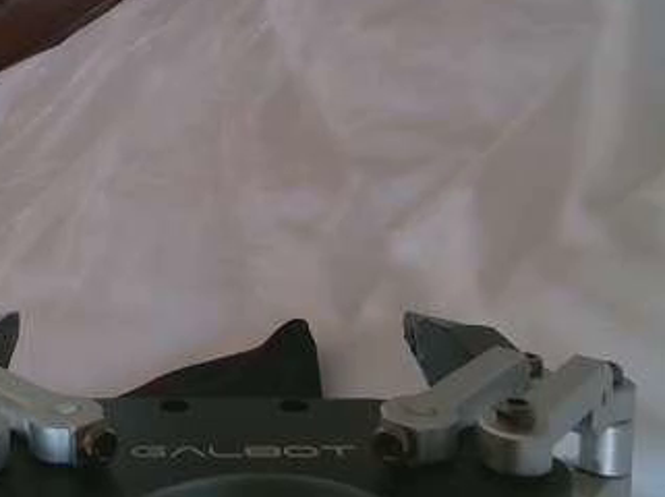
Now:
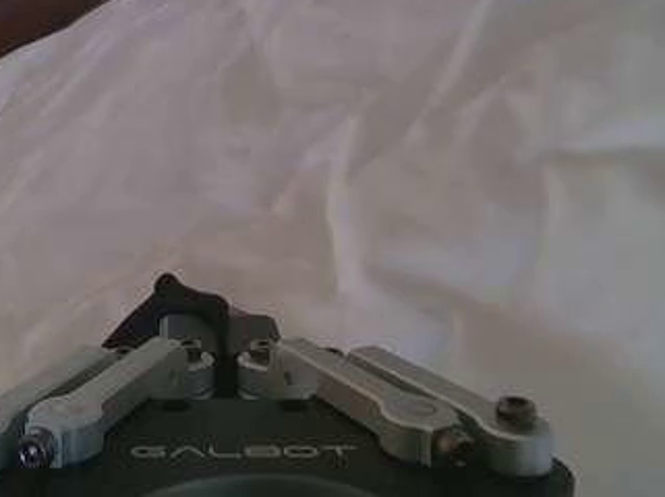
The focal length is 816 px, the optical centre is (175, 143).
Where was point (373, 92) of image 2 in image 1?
[478, 151]
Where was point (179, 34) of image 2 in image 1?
[192, 58]
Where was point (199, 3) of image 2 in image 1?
[213, 20]
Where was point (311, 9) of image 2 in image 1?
[362, 32]
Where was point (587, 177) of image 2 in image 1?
out of view
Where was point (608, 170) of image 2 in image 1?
out of view
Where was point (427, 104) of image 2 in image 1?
[576, 178]
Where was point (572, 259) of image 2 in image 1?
out of view
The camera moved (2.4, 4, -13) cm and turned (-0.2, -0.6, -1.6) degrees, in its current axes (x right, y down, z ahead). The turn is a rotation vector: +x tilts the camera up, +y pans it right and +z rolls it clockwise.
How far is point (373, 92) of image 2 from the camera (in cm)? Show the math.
Same point in image 1: (478, 151)
Lens distortion: small
With the camera's turn undone = (478, 151) rotated by (0.2, 0.6, 1.6) degrees = (487, 157)
Disparity in x = 487 - 373 = 114 px
Pixels from centre = 487 - 175 = 312 px
Depth = (focal length * move right - pixels from centre * move ahead) / disparity = (816 * 2.4 - 312 * (-13)) / 114 = (1958.4 - (-4056)) / 114 = 6014.4 / 114 = 52.8 cm
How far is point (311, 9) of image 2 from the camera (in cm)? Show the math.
Same point in image 1: (362, 32)
Lens distortion: small
With the camera's turn undone = (362, 32) rotated by (0.2, 0.6, 1.6) degrees = (374, 34)
Disparity in x = 374 - 311 = 63 px
Pixels from centre = 374 - 175 = 199 px
Depth = (focal length * move right - pixels from centre * move ahead) / disparity = (816 * 2.4 - 199 * (-13)) / 63 = (1958.4 - (-2587)) / 63 = 4545.4 / 63 = 72.1 cm
